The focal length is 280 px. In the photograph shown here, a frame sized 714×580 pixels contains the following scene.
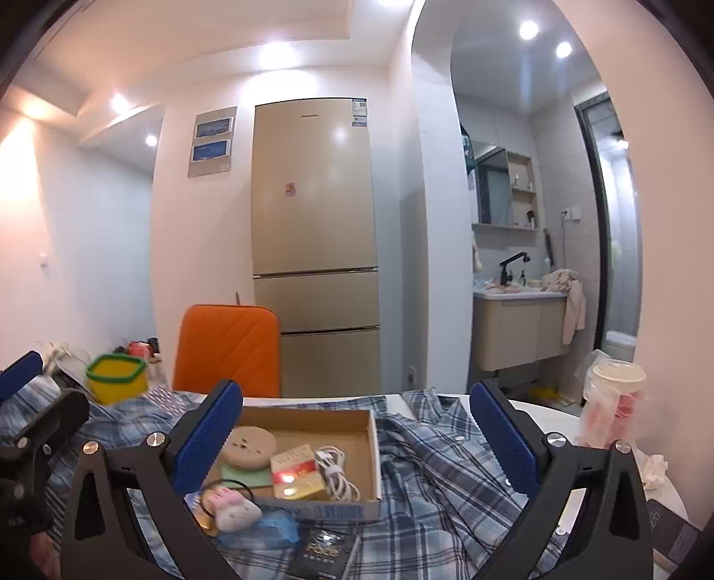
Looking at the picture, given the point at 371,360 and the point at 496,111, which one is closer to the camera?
the point at 371,360

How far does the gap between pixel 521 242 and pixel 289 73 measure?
2.064 m

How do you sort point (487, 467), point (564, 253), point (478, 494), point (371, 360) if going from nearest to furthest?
point (478, 494), point (487, 467), point (371, 360), point (564, 253)

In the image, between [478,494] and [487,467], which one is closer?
[478,494]

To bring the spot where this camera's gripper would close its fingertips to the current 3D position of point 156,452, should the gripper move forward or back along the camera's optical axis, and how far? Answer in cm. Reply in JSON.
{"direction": "back", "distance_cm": 7.6}

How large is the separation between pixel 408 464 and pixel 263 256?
97.2cm

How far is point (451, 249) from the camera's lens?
1.228m

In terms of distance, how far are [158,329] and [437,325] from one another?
1.785m

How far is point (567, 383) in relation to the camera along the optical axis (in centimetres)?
150.9

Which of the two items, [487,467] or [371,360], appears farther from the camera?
[371,360]

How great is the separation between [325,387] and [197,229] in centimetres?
125.3

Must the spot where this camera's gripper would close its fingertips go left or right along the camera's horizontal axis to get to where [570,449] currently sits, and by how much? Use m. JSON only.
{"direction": "right", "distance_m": 0.060}

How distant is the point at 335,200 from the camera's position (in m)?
1.076

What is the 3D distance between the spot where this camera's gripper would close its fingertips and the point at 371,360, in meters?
1.073

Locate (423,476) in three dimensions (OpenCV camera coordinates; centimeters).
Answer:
(8.3, 21.7, 28.0)

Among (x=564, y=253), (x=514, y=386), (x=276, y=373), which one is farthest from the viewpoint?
(x=514, y=386)

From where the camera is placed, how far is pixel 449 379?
1312 mm

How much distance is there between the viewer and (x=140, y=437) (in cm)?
27.4

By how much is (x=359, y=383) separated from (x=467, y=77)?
211.8cm

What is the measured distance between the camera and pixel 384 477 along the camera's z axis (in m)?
0.290

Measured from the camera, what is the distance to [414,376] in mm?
1479

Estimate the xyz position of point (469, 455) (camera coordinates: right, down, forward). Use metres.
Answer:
(0.143, 0.196, 0.285)

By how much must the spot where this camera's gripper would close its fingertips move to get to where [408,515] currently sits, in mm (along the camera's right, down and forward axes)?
(52, 186, 87)

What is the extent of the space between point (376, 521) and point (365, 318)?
37.35 inches

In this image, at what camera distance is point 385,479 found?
0.937 ft

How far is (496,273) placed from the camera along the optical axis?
67.17 inches

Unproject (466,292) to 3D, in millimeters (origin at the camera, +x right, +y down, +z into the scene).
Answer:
(535, -38, 1260)
